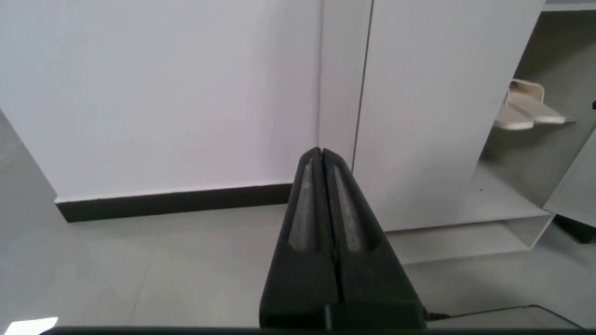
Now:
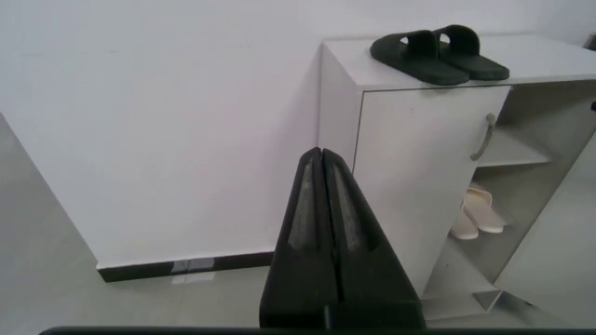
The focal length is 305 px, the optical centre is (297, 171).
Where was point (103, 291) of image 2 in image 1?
[64, 234]
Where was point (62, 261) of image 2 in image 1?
[17, 202]
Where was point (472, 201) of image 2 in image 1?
[517, 98]
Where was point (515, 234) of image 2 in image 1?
[575, 136]
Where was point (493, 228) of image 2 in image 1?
[552, 117]
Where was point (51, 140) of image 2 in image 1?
out of view
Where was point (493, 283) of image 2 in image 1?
[541, 206]
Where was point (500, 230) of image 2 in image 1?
[562, 120]
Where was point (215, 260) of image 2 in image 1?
[199, 195]
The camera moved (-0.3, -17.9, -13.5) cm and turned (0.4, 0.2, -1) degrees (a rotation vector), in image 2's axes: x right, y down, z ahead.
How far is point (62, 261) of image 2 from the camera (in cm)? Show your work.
Same point in image 1: (17, 202)
Lens distortion: small
Without the rotation = (17, 202) rotated by (-0.4, -0.2, 1) degrees = (14, 199)
Shift in y = 199 − 261 = -62 px
Pixels from centre = 199 − 171 = 28 px
Depth = (focal length × move down − pixels from centre × move ahead) ÷ shift = (305 × (-17.9) − 28 × (-13.5)) ÷ (-62) = (-5459.5 − (-378)) ÷ (-62) = -5081.5 ÷ (-62) = 82.0 cm
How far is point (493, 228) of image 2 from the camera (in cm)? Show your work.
Same point in image 1: (552, 117)
Lens distortion: small
Without the rotation = (552, 117) rotated by (-0.4, -0.2, 1) degrees = (551, 124)
Shift in y = 124 − 228 = -104 px
Pixels from centre = 124 − 171 = -47 px
Depth = (focal length × move down − pixels from centre × move ahead) ÷ shift = (305 × (-17.9) − (-47) × (-13.5)) ÷ (-104) = (-5459.5 − 634.5) ÷ (-104) = -6094 ÷ (-104) = 58.6 cm
